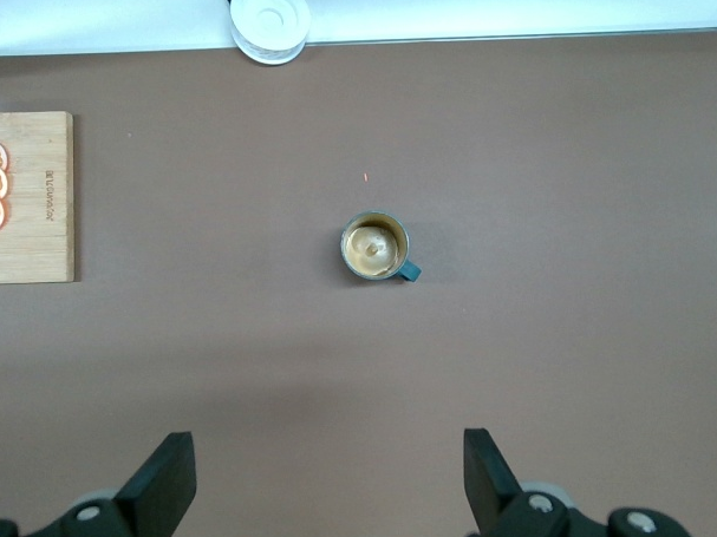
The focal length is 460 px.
camera-to-point (x=408, y=336) distance (m): 0.632
point (x=470, y=175) depth value (m): 0.642
cup in frame: true
